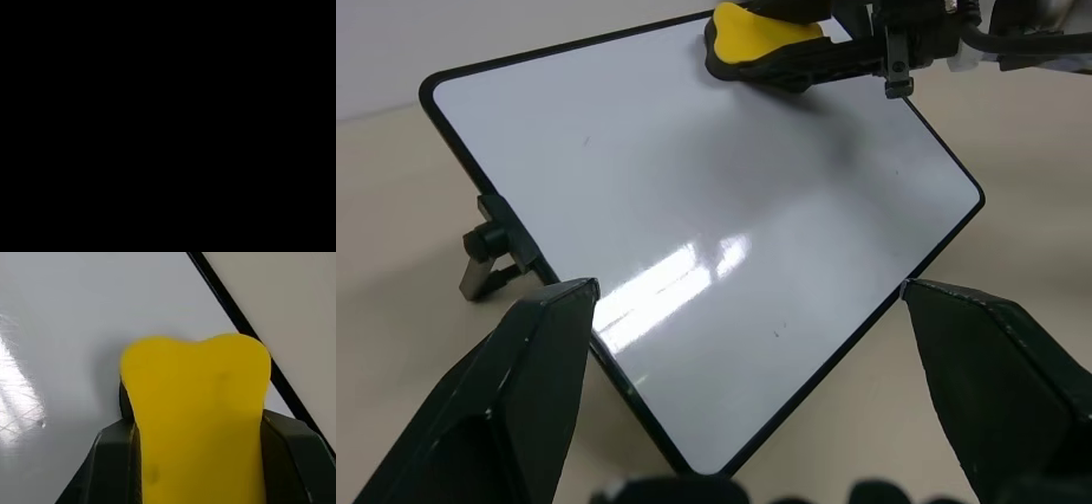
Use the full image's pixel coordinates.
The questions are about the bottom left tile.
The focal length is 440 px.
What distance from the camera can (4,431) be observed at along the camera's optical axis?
10.2cm

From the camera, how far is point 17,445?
4.01 inches

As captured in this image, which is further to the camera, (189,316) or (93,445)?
(189,316)

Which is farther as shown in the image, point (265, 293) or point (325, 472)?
point (265, 293)

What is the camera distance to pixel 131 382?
0.094m

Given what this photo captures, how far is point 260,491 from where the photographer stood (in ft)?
0.284

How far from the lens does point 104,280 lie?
0.120 metres

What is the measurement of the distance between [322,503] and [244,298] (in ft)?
0.249

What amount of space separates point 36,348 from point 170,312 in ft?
0.124

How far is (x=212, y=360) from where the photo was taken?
0.097 meters

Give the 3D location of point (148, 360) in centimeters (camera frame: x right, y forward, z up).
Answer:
(-0.4, 9.6, 0.4)

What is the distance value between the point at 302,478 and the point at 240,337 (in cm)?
4.0

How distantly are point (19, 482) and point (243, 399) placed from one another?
0.180ft

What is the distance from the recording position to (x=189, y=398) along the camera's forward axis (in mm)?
94

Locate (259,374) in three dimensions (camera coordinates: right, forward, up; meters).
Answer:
(0.020, 0.097, 0.001)

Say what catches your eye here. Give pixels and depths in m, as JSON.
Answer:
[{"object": "eraser", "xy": [198, 459], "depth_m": 0.088}]

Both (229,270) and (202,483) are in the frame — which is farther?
(229,270)

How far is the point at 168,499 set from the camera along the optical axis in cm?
8.4
